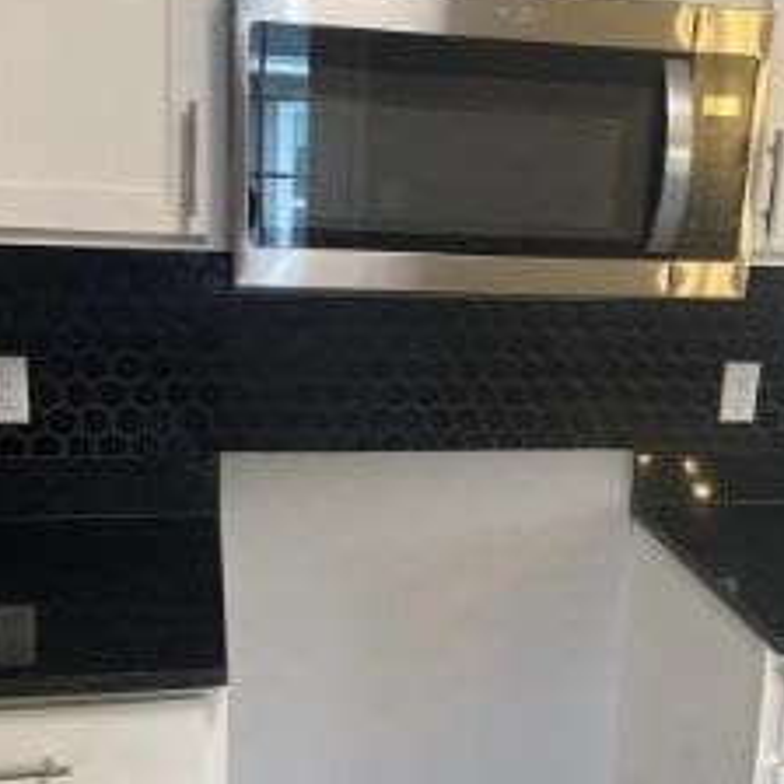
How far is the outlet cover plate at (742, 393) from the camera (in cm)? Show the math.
Endpoints: (743, 361), (736, 425)
Actual size ≈ 11.6 cm
Apparent size = √((743 - 736)² + (425 - 361)²) = 64 px
Focal length ≈ 1230 px
Distance = focal length × actual size / apparent size = 1230 × 11.6 / 64 = 222.9 cm
